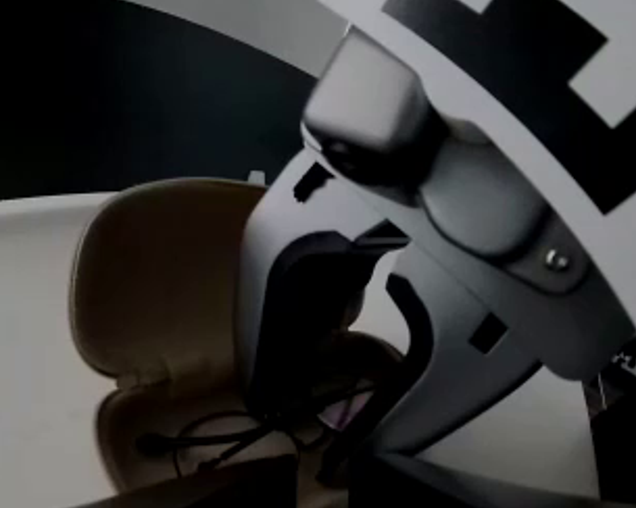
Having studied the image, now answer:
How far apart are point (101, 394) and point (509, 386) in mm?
183

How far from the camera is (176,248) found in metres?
0.123

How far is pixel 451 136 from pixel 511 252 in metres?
0.036

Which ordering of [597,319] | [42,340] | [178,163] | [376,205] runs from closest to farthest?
[597,319], [376,205], [42,340], [178,163]

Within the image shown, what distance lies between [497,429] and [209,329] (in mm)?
198

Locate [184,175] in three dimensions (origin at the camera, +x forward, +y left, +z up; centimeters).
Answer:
(47.6, 20.7, 12.6)

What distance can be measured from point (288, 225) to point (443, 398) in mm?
86

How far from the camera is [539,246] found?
2.95 inches

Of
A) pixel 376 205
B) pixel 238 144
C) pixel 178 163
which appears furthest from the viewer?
pixel 238 144

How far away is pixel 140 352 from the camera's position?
111 millimetres

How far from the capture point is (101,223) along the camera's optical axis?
3.94 inches

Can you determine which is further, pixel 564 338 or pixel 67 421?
pixel 67 421

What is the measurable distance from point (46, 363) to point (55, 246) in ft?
0.550

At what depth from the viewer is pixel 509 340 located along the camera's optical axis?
0.089m

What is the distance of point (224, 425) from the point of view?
0.123 meters

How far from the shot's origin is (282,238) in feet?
0.404

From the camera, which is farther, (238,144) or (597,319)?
(238,144)

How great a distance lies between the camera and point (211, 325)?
13.6cm

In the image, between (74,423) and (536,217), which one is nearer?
(536,217)

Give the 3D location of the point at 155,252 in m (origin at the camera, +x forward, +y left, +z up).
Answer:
(0.117, 0.064, 0.002)

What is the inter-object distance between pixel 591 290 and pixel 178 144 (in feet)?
1.637

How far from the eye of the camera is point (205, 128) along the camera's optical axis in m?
0.471

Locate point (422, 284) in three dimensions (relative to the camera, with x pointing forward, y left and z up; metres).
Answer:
(0.101, -0.034, -0.009)
